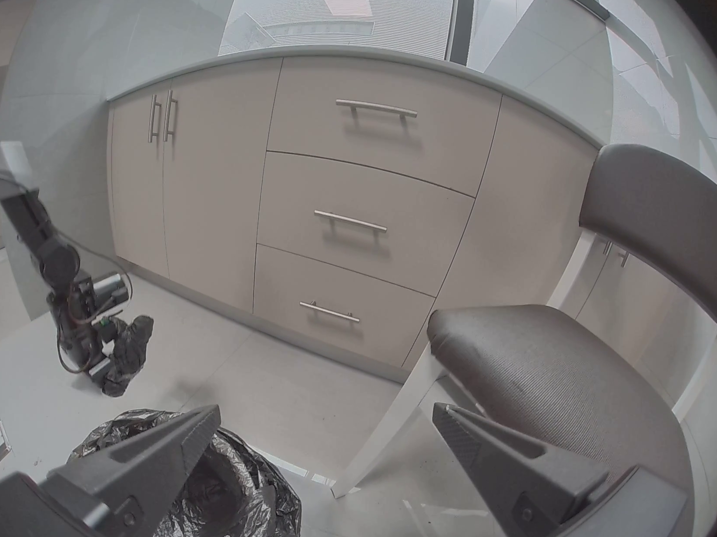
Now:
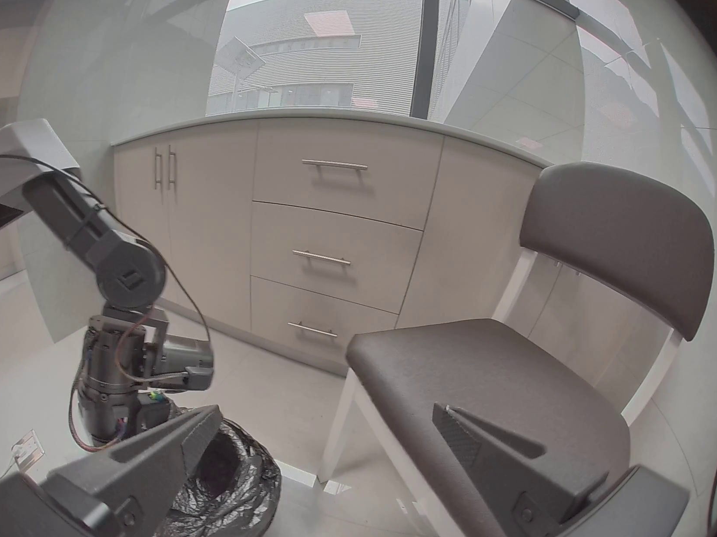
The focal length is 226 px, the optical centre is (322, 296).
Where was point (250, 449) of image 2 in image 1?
[258, 476]
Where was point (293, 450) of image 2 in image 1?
[301, 456]
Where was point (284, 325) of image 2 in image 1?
[293, 305]
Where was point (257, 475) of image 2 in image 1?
[271, 516]
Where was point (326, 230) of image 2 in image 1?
[358, 187]
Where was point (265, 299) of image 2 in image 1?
[272, 273]
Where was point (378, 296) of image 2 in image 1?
[414, 273]
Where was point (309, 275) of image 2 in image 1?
[330, 244]
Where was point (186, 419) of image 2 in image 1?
on the gripper
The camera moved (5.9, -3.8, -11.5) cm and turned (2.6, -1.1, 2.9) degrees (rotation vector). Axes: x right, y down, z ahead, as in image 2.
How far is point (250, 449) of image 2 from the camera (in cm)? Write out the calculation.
Same point in image 1: (258, 476)
Lens distortion: too large to triangulate
Depth by eye ≈ 31.1 cm
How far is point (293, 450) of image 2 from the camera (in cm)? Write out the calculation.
Same point in image 1: (301, 456)
Lens distortion: too large to triangulate
Depth by eye ≈ 52.7 cm
